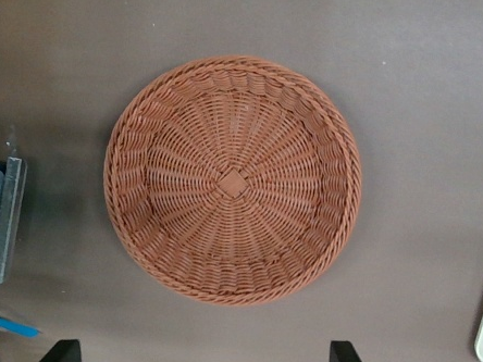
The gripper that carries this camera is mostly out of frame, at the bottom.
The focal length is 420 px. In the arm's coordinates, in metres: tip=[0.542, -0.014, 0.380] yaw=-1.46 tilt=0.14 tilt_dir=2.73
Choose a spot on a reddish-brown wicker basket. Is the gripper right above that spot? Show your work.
Reddish-brown wicker basket: at (233, 162)
Spot straight below the gripper: (248, 171)
Offset right in the image ≈ -0.019 m
Offset up in the image ≈ 0.010 m
Image right, in the arm's axes = (cos(yaw), sin(yaw)) = (cos(-1.46), sin(-1.46)) = (0.111, -0.994)
Image up, in the arm's axes = (-sin(yaw), cos(yaw)) = (0.994, 0.111)
Move = offset right × image right + offset up × image up = -0.019 × (0.111, -0.994) + 0.010 × (0.994, 0.111) = (0.008, 0.020) m
Target = tip + move = (0.542, -0.014) + (0.008, 0.020) = (0.550, 0.006) m
Distance to move = √(0.008² + 0.020²) = 0.022 m
Lined up (within 0.02 m)? 0.022 ≥ 0.02, so no
